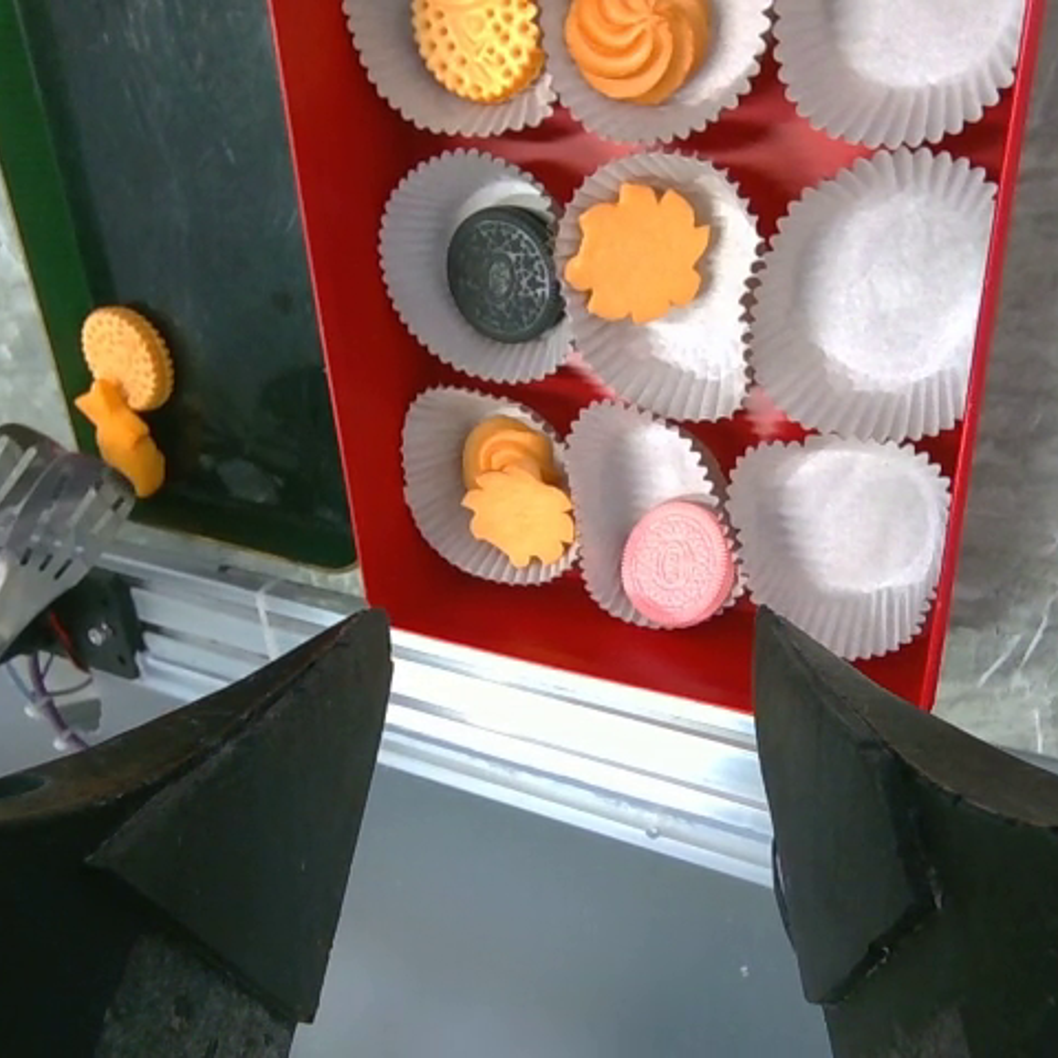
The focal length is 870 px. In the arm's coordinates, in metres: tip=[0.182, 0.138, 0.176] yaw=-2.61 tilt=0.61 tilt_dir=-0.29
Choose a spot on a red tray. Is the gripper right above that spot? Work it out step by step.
Red tray: at (351, 144)
Going straight down, the gripper lands at: (784, 404)
Offset right in the picture ≈ -0.143 m
Offset up in the picture ≈ 0.072 m
Picture right, in the arm's axes = (cos(yaw), sin(yaw)) = (cos(-2.61), sin(-2.61)) = (-0.862, -0.507)
Picture up, in the arm's axes = (-sin(yaw), cos(yaw)) = (0.507, -0.862)
Move = offset right × picture right + offset up × picture up = -0.143 × (-0.862, -0.507) + 0.072 × (0.507, -0.862) = (0.160, 0.010) m
Target = tip + move = (0.182, 0.138) + (0.160, 0.010) = (0.342, 0.148) m
Distance to move = √(0.160² + 0.010²) = 0.160 m
Lined up (within 0.02 m)? 0.160 ≥ 0.02, so no
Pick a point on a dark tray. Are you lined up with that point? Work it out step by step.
Dark tray: at (135, 122)
Going straight down, the gripper lands at: (784, 404)
Offset right in the picture ≈ -0.283 m
Offset up in the picture ≈ 0.079 m
Picture right, in the arm's axes = (cos(yaw), sin(yaw)) = (cos(-2.61), sin(-2.61)) = (-0.862, -0.507)
Picture up, in the arm's axes = (-sin(yaw), cos(yaw)) = (0.507, -0.862)
Move = offset right × picture right + offset up × picture up = -0.283 × (-0.862, -0.507) + 0.079 × (0.507, -0.862) = (0.284, 0.075) m
Target = tip + move = (0.182, 0.138) + (0.284, 0.075) = (0.466, 0.213) m
Distance to move = √(0.284² + 0.075²) = 0.294 m
Lined up (within 0.02 m)? 0.294 ≥ 0.02, so no
